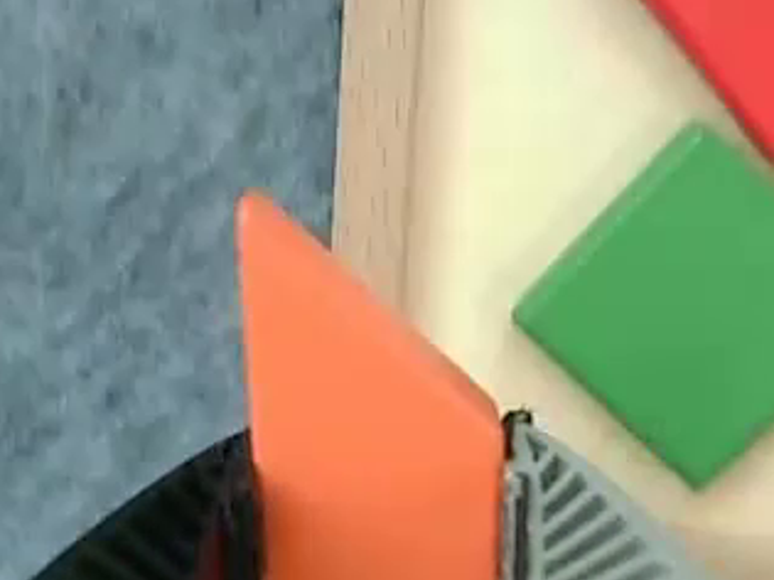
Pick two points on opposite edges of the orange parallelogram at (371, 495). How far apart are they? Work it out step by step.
True span ≈ 2.7 cm
Opposite edges: (260, 502), (500, 488)
Span in the image = √((500 - 260)² + (502 - 488)²) = 240 px
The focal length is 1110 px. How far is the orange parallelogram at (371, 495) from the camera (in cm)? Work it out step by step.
Distance = focal length · true span / span in the image = 1110 · 2.7 / 240 = 12.5 cm
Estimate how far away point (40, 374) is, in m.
0.176
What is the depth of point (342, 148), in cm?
15.1
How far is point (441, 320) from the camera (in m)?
0.161
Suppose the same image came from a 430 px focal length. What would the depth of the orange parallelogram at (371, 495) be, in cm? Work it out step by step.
Distance = focal length · true span / span in the image = 430 · 2.7 / 240 = 4.8 cm
